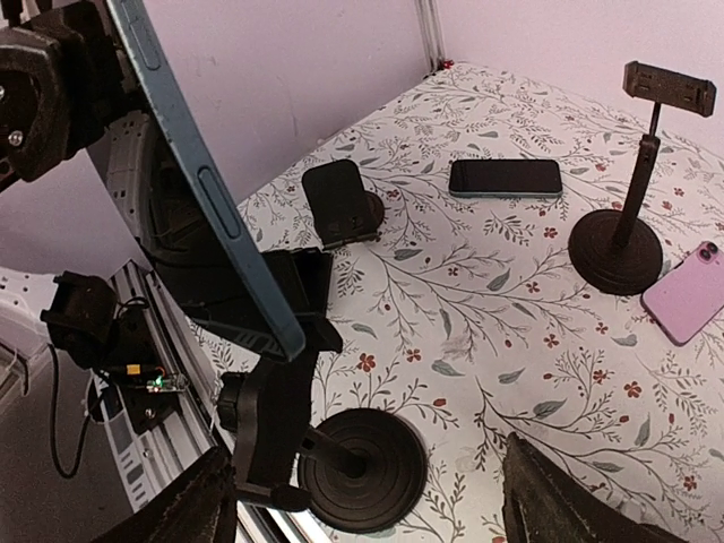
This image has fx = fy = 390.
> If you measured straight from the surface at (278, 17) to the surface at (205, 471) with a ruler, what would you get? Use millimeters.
Around 642 mm.
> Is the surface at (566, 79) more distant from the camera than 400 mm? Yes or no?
yes
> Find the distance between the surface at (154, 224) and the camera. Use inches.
Maybe 3.9 in.
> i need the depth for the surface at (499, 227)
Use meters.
Depth: 0.425 m.
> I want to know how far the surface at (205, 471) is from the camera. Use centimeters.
7.7 cm or so.
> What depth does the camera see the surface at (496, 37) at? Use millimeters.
About 611 mm from the camera.
